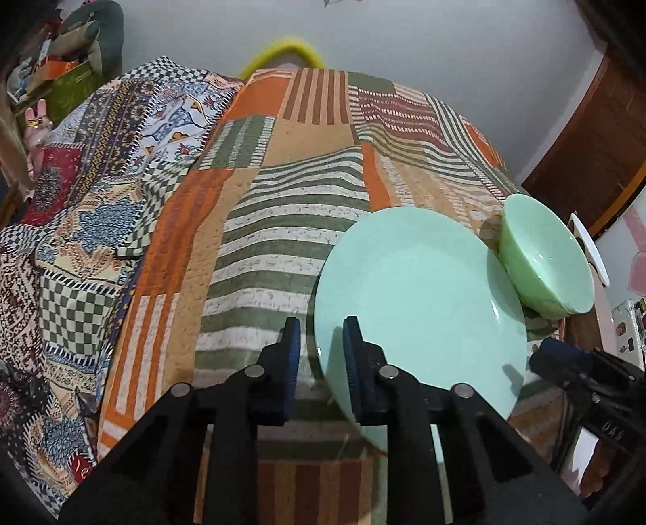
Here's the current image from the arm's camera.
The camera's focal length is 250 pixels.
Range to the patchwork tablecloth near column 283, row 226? about 17.3 cm
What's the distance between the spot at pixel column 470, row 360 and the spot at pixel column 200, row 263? about 22.1 cm
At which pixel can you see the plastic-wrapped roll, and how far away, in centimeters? not in view
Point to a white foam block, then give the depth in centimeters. not visible
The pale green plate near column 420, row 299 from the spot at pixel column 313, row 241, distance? about 8.4 cm
